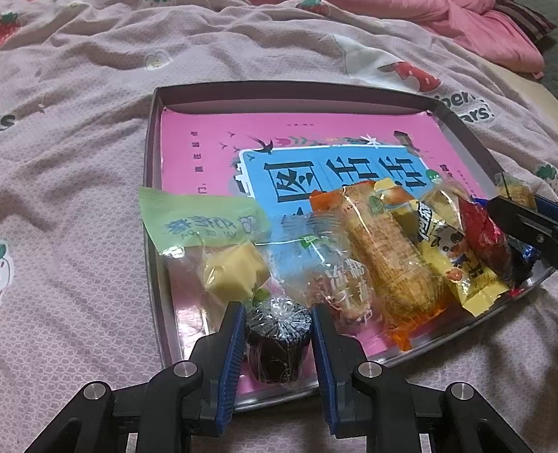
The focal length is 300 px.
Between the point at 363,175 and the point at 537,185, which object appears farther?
the point at 537,185

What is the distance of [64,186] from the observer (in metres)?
0.170

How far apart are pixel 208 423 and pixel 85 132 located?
0.750ft

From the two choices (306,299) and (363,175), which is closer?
(306,299)

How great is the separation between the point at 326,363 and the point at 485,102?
0.458m

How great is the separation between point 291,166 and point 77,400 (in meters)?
0.198

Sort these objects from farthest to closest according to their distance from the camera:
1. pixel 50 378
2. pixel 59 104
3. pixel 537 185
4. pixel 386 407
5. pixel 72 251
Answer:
1. pixel 537 185
2. pixel 59 104
3. pixel 72 251
4. pixel 50 378
5. pixel 386 407

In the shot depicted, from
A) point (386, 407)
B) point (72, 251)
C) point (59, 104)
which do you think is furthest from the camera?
point (59, 104)

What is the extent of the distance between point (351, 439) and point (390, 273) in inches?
3.46

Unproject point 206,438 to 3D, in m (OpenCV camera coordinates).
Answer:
(-0.033, 0.095, 0.111)

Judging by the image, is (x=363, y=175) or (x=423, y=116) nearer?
(x=363, y=175)

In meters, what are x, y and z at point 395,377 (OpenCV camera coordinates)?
(0.032, 0.042, 0.073)

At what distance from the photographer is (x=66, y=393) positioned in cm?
10.2

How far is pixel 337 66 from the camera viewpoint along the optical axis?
1.132ft

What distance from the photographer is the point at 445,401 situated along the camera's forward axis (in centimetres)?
6.3

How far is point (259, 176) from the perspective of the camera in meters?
0.211

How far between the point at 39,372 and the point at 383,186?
23.6 cm

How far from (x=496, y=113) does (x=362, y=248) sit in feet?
1.282

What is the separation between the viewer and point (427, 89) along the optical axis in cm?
33.7

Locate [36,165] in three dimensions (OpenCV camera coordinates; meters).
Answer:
(-0.173, -0.045, 0.164)

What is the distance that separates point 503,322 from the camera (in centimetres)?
17.4

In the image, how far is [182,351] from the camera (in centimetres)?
13.1

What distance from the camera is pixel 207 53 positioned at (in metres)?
0.302
